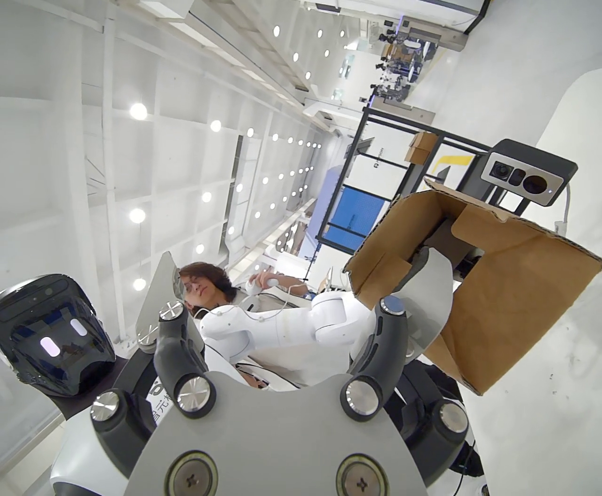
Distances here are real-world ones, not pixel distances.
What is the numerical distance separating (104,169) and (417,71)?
5005 millimetres

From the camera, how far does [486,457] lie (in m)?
0.28

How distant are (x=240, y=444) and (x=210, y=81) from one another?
182.63 inches

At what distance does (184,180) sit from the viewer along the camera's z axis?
12.674ft

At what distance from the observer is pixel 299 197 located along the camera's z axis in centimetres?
649.0

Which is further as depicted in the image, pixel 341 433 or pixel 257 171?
pixel 257 171

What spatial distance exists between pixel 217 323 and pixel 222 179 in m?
4.30

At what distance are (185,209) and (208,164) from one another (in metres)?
0.92

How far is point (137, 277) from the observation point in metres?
3.64

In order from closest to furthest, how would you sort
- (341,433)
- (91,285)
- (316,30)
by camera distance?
(341,433) → (91,285) → (316,30)

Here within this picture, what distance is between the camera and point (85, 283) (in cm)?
298.5

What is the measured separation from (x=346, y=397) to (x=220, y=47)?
4.26 m

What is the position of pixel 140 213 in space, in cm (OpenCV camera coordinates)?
(-219.3, -39.7, 338.0)

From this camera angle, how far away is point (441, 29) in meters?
2.78

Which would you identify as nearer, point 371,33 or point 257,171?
point 371,33

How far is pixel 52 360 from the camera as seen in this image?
344 mm

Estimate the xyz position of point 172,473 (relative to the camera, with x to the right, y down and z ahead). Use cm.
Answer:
(-2.4, 4.9, 4.4)

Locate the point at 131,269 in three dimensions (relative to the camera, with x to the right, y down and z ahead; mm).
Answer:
(-2445, 464, 3539)

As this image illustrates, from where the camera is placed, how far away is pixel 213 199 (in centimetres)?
451.6

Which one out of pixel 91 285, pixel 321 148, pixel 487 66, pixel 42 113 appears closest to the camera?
pixel 487 66

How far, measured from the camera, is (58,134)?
7.810ft

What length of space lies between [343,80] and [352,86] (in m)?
0.30

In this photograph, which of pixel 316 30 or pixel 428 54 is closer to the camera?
pixel 428 54
